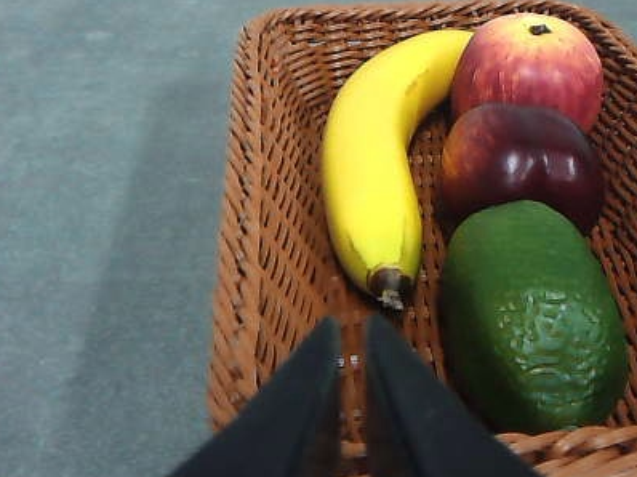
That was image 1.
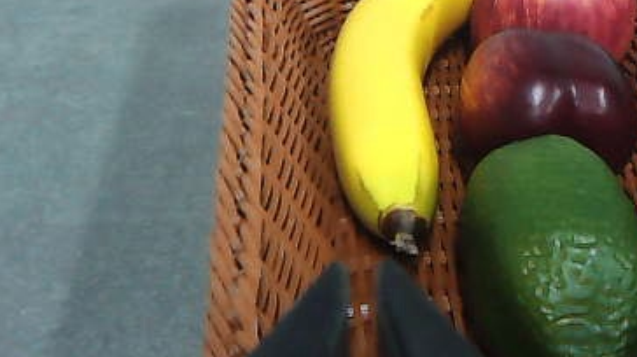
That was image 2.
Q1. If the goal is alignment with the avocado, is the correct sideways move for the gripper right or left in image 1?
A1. right

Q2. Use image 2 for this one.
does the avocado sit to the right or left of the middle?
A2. right

